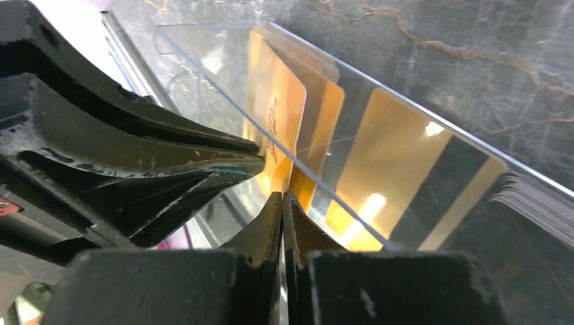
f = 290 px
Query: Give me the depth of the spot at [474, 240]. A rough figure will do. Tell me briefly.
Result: Roughly 0.11 m from the viewpoint.
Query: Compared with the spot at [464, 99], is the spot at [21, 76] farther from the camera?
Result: no
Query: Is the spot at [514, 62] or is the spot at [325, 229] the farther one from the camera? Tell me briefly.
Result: Looks like the spot at [325, 229].
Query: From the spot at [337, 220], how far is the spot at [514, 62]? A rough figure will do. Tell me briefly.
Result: Around 0.11 m.
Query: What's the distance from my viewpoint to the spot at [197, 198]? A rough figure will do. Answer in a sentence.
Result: I'd say 0.16 m.
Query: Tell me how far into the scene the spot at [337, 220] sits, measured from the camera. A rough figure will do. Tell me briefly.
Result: 0.16 m, roughly.
